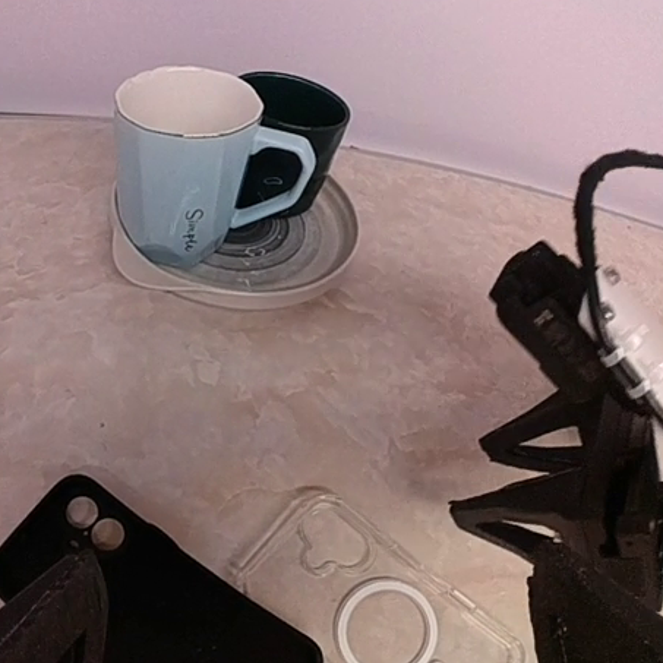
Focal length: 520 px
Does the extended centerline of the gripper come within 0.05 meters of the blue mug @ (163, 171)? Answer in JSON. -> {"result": false}
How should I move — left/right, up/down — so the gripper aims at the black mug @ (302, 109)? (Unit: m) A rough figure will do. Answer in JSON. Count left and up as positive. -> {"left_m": 0.00, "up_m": 0.08}
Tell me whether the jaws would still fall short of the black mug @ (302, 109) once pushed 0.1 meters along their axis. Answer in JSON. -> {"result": true}
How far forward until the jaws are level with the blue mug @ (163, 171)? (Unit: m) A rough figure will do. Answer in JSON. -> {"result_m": 0.20}
